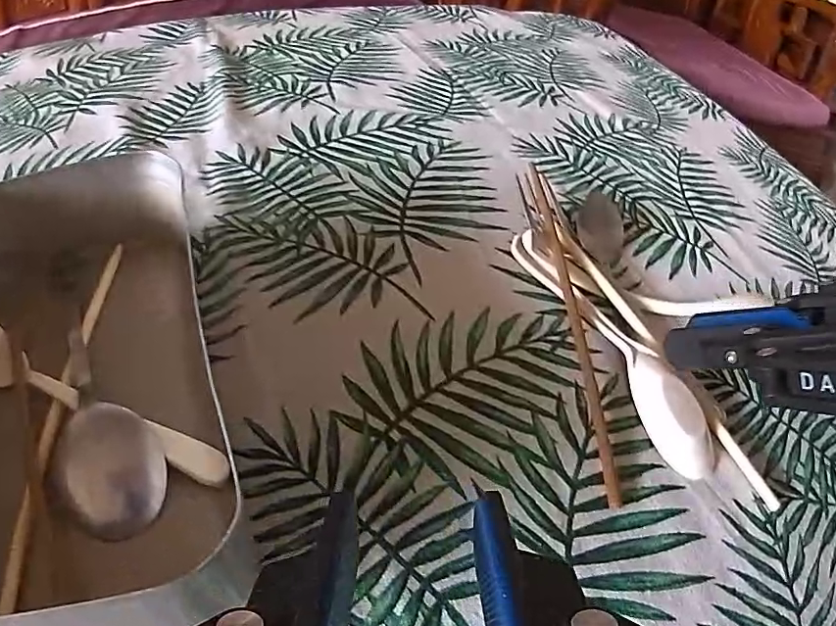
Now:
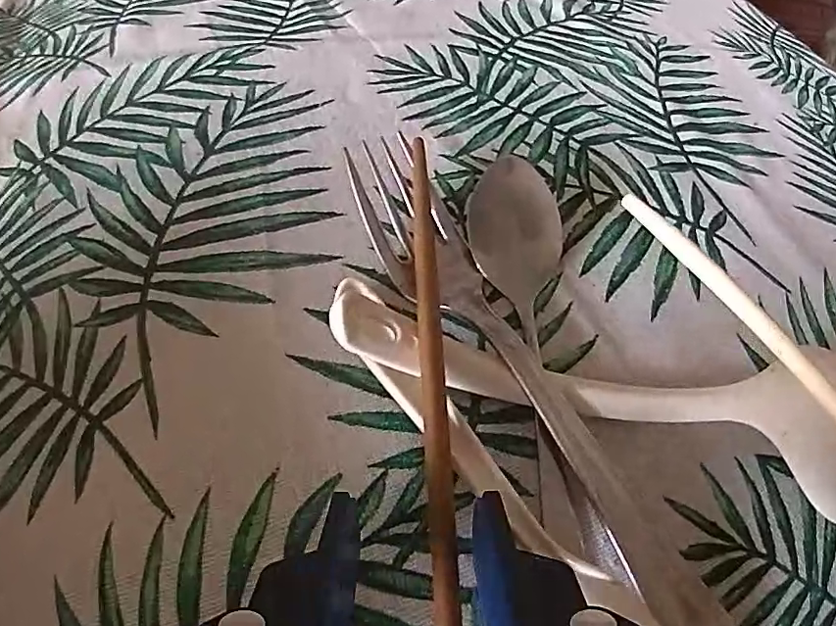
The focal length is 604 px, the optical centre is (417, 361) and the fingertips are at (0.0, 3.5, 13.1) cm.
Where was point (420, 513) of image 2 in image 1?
[562, 333]
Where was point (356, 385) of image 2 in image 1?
[526, 281]
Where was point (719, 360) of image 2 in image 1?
[706, 301]
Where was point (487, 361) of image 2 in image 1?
[590, 279]
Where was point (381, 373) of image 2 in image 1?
[541, 276]
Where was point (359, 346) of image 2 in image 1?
[532, 258]
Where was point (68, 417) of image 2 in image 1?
[362, 273]
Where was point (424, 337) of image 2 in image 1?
[559, 266]
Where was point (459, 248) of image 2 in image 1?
[571, 233]
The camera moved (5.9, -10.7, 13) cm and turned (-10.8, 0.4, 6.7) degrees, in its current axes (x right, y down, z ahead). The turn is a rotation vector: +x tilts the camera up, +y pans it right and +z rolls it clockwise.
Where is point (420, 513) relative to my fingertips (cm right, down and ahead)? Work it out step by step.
In image 1: (562, 333)
Lens distortion: small
With the camera's turn undone = (562, 333) rotated by (10.8, -0.4, -6.7) degrees = (551, 200)
Disparity in y = 200 - 513 = -313 px
Pixels from centre = 200 - 361 = -161 px
Depth = (focal length * move down - pixels from centre * move ahead) / disparity = (604 * (-10.7) - (-161) * 13) / (-313) = (-6462.8 - (-2093)) / (-313) = -4369.8 / (-313) = 14.0 cm
Right of the camera = (x - centre x) * depth / focal length = (420 - 417) * 14.0 / 604 = 0.1 cm
Down from the camera = (y - centre y) * depth / focal length = (513 - 361) * 14.0 / 604 = 3.5 cm
Offset = (right, down, depth) - fingertips = (0.1, 3.5, 14.0) - (0.0, 3.5, 13.1) = (0.1, 0.0, 0.9) cm
If I closed now, would that point be between the fingertips? maybe
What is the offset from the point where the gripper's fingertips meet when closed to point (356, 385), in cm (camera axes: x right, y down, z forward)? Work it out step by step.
In image 1: (526, 281)
Lens distortion: small
With the camera's turn undone = (526, 281) rotated by (10.8, -0.4, -6.7) degrees = (509, 148)
Disparity in y = 148 - 385 = -237 px
Pixels from centre = 148 - 361 = -213 px
Depth = (focal length * move down - pixels from centre * move ahead) / disparity = (604 * (-10.7) - (-213) * 13) / (-237) = (-6462.8 - (-2769)) / (-237) = -3693.8 / (-237) = 15.6 cm
Right of the camera = (x - centre x) * depth / focal length = (356 - 417) * 15.6 / 604 = -1.6 cm
Down from the camera = (y - centre y) * depth / focal length = (385 - 361) * 15.6 / 604 = 0.6 cm
Offset = (right, down, depth) - fingertips = (-1.6, 0.6, 15.6) - (0.0, 3.5, 13.1) = (-1.6, -2.9, 2.5) cm
If I closed now, would that point be between the fingertips? no
